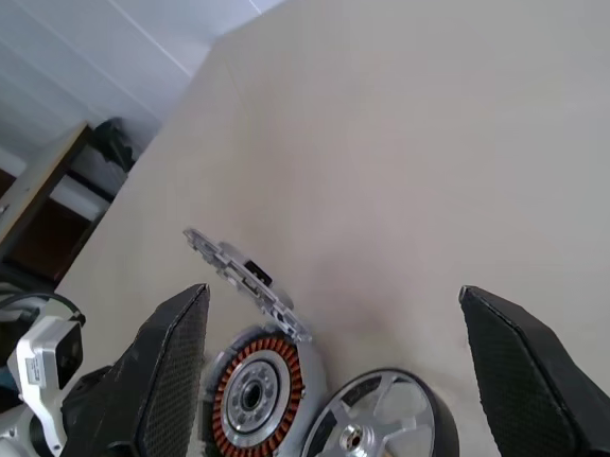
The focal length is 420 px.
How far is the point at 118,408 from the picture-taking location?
63mm

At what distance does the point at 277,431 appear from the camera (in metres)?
0.227

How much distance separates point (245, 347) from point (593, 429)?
242 mm

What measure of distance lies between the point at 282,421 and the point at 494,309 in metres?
0.174

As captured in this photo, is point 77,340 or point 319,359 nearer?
point 319,359

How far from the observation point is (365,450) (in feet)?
0.624

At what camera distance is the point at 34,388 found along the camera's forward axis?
0.277 m

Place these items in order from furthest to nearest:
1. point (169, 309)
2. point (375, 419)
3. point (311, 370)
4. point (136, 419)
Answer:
point (311, 370) > point (375, 419) > point (169, 309) > point (136, 419)

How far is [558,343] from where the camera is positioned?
0.257ft

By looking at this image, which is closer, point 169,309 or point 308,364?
point 169,309

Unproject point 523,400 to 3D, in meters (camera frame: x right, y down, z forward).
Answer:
(0.039, 0.031, 0.076)

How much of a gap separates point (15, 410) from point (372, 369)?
277mm

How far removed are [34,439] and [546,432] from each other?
347 mm

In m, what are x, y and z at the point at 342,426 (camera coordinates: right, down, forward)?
(0.019, 0.100, 0.210)

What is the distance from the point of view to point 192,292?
9.6cm

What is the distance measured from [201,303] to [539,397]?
6.9cm

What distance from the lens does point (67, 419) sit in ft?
0.936

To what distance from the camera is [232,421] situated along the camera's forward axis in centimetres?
25.1

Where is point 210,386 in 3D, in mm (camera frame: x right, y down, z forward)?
(-64, 108, 280)

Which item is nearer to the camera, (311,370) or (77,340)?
(311,370)

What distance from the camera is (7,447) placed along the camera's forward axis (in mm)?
287

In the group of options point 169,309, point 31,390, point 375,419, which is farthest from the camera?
point 31,390

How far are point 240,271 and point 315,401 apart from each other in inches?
3.25
